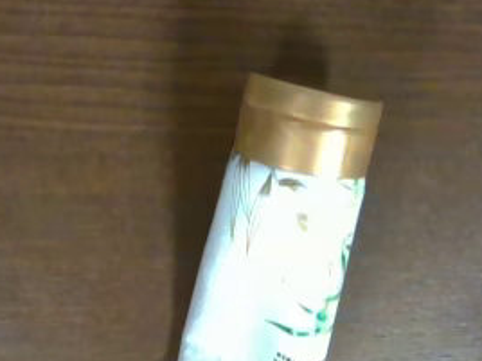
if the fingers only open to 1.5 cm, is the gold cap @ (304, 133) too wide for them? Yes
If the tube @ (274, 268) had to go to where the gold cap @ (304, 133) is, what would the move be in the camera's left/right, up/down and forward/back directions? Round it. Right by 1 cm / up by 4 cm / back by 2 cm
